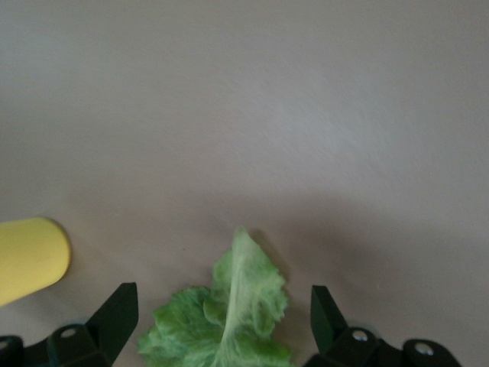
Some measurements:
Drawing a vertical line through the yellow squeeze bottle near x=30, y=258, how many of the green lettuce leaf near x=230, y=325 and the yellow squeeze bottle near x=30, y=258 lie strictly to its left in the picture: one or none?
=> none
Viewed from the camera, which direction does the green lettuce leaf near x=230, y=325 move if it trades places with the yellow squeeze bottle near x=30, y=258: left or right?
=> left
If you rotated this photo by 180 degrees, would the green lettuce leaf near x=230, y=325 be the higher of the two, compared with the yellow squeeze bottle near x=30, y=258?
=> yes
